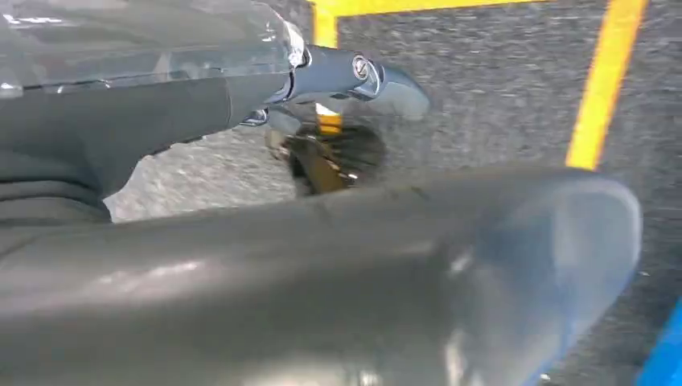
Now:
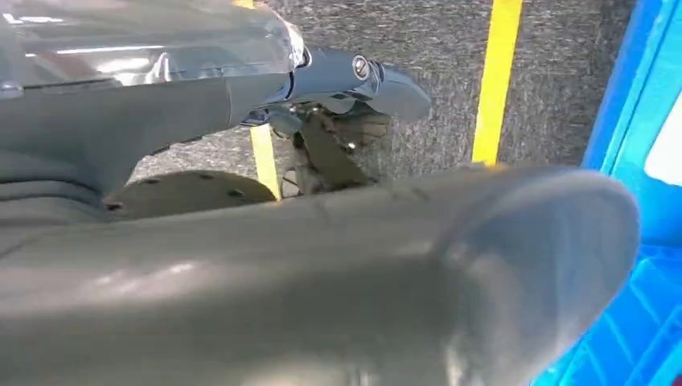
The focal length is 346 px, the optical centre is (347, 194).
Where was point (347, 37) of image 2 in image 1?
[432, 63]
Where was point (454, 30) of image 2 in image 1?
[552, 57]
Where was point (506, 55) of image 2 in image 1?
[608, 82]
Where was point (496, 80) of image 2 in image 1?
[595, 109]
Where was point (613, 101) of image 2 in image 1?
out of view
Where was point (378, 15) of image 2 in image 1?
[468, 41]
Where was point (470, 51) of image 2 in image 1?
[567, 78]
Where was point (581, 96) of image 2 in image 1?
out of view
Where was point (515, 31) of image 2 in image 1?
[621, 58]
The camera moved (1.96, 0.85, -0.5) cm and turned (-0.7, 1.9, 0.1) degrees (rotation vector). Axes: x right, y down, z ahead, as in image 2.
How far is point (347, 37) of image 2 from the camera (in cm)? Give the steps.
Match in image 1: (432, 63)
Lens distortion: small
Without the rotation = (432, 63) rotated by (0.7, -1.9, -0.1) degrees = (420, 59)
Disparity in x = 420 - 347 = 73 px
Pixels from centre = 420 - 347 = 73 px
Depth = (focal length · move right - pixels from centre · move ahead) / disparity = (346 · 1.96 - 73 · (-0.5)) / 73 = (678.16 - (-36.5)) / 73 = 714.66 / 73 = 9.8 cm
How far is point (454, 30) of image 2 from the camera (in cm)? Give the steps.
Match in image 1: (552, 57)
Lens distortion: small
Without the rotation = (552, 57) rotated by (0.7, -1.9, -0.1) degrees = (538, 54)
Disparity in x = 538 - 454 = 84 px
Pixels from centre = 538 - 347 = 191 px
Depth = (focal length · move right - pixels from centre · move ahead) / disparity = (346 · 1.96 - 191 · (-0.5)) / 84 = (678.16 - (-95.5)) / 84 = 773.66 / 84 = 9.2 cm
